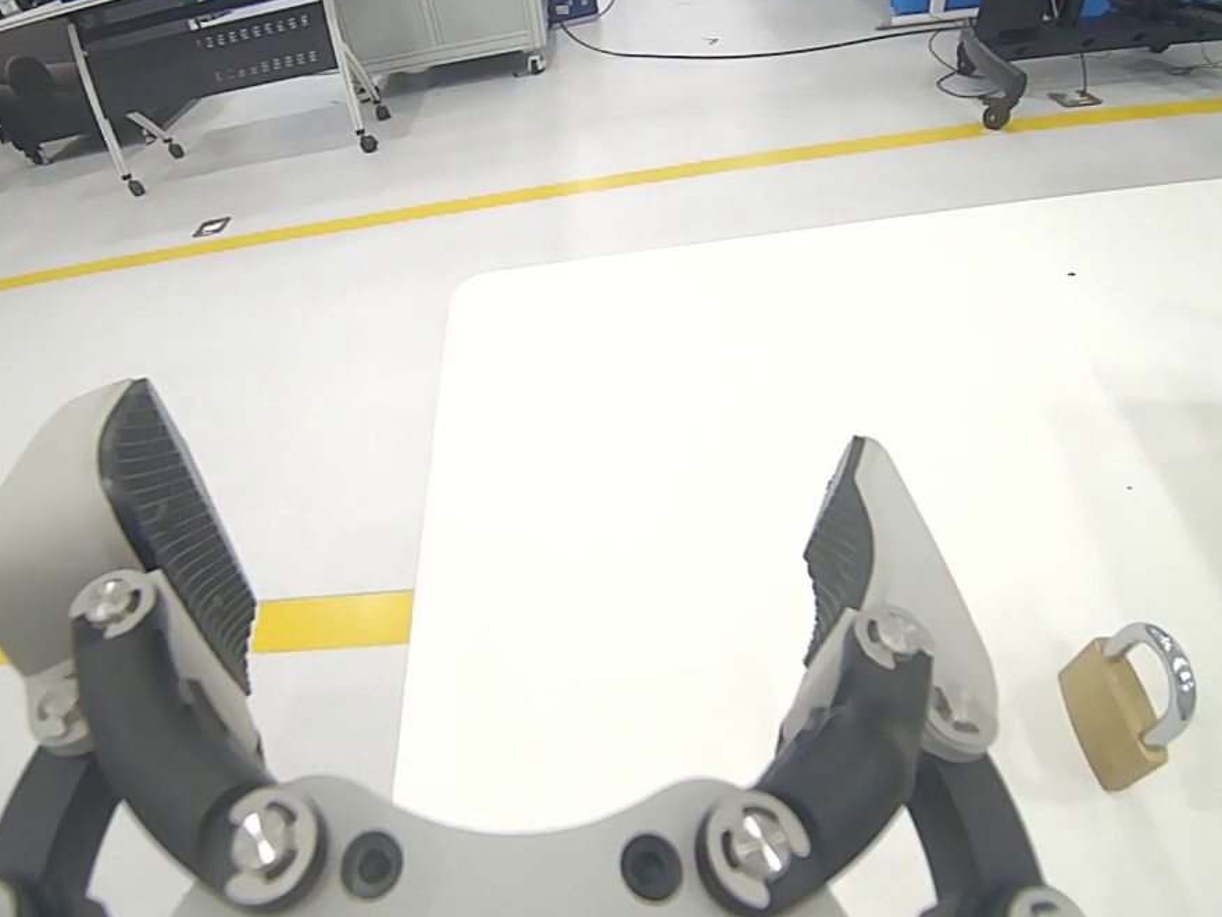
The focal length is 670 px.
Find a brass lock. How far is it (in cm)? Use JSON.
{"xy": [1114, 720], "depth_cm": 22.0}
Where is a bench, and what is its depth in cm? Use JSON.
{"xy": [768, 368], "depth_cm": 40.1}
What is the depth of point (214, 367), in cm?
179.2
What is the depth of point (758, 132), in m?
2.197
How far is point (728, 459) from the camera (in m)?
0.359
